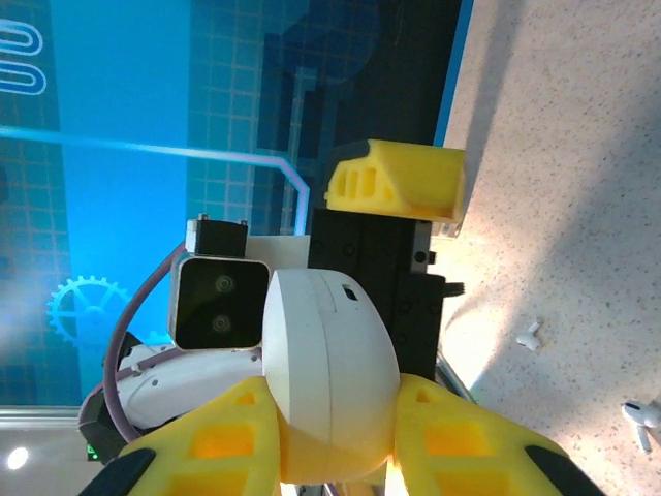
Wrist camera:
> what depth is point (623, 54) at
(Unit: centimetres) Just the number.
32.3
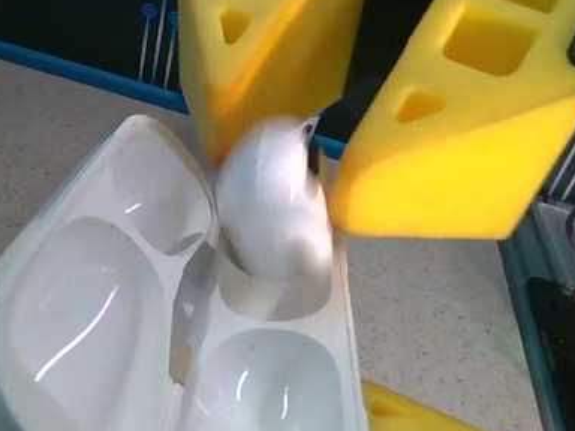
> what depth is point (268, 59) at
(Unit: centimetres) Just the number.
8.5
